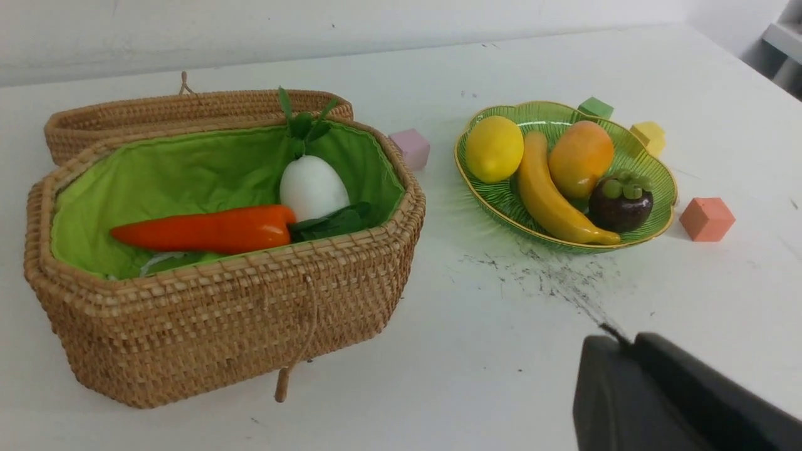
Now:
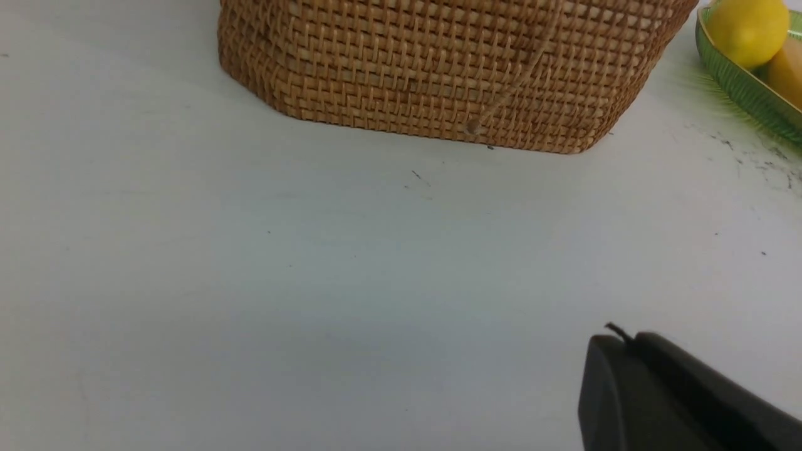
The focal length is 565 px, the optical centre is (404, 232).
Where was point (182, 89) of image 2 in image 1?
[53, 422]
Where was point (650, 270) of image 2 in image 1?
[444, 422]
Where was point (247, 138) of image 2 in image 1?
[117, 448]
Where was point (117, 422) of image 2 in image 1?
out of view
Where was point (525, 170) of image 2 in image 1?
[341, 367]
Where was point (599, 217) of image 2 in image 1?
[402, 387]
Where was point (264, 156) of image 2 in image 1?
out of view
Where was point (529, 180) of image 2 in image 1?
[345, 377]
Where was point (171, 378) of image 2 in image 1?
out of view
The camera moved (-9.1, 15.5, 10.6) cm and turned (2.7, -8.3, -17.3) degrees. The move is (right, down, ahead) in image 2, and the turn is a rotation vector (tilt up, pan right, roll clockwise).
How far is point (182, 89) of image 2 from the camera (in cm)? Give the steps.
Match in image 1: (53, 422)
Lens distortion: small
Without the rotation = (53, 422) rotated by (-2.7, 8.3, 17.3) degrees = (113, 341)
Shift in y = 341 − 89 = 252 px
Pixels from centre = 341 − 232 = 109 px
Depth = (focal length × move down − pixels from centre × move ahead) ÷ shift = (565 × 15.5 − 109 × 10.6) ÷ 252 = (8757.5 − 1155.4) ÷ 252 = 7602.1 ÷ 252 = 30.2 cm
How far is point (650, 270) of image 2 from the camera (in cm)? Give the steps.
Match in image 1: (444, 422)
Lens distortion: small
Without the rotation = (444, 422) rotated by (-2.7, 8.3, 17.3) degrees = (463, 471)
Shift in y = 471 − 270 = 201 px
Pixels from centre = 471 − 232 = 239 px
Depth = (focal length × move down − pixels from centre × move ahead) ÷ shift = (565 × 15.5 − 239 × 10.6) ÷ 201 = (8757.5 − 2533.4) ÷ 201 = 6224.1 ÷ 201 = 31.0 cm
